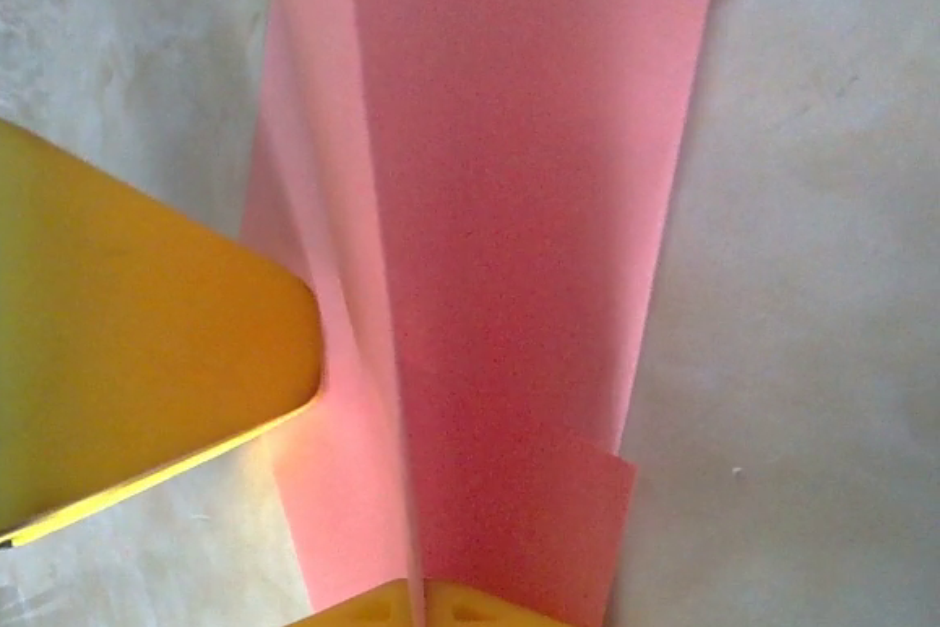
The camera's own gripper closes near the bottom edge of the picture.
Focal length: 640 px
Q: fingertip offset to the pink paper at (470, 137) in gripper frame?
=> 0.7 cm right, 6.3 cm up, 3.0 cm forward.
